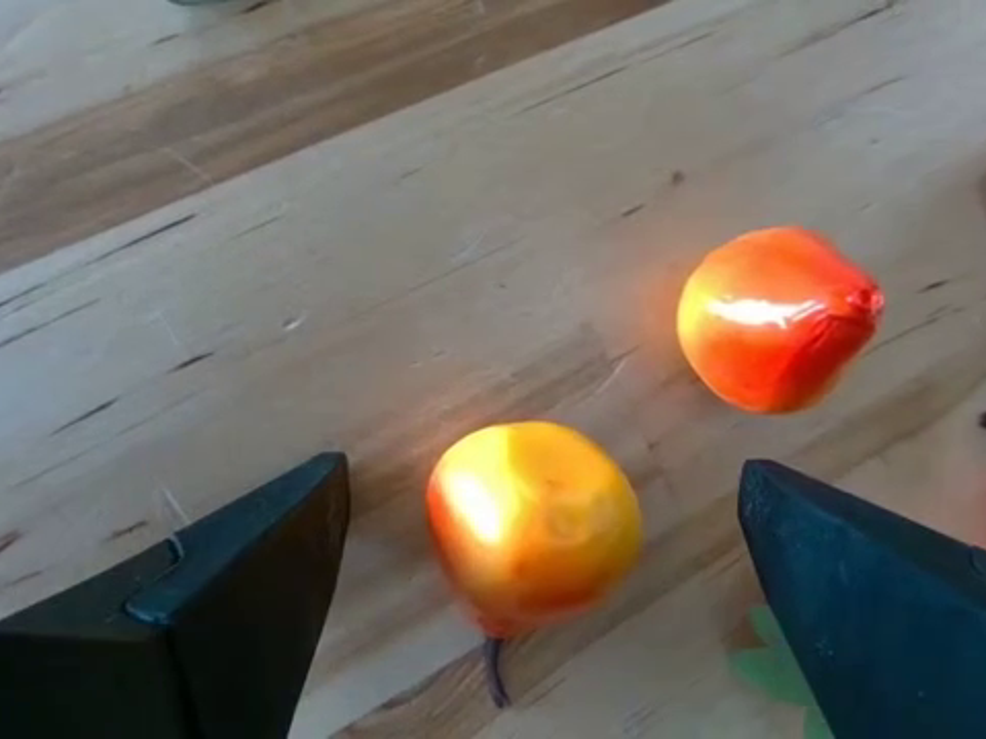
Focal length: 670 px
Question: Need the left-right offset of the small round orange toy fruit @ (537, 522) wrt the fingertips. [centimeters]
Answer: Left by 0.3 centimetres.

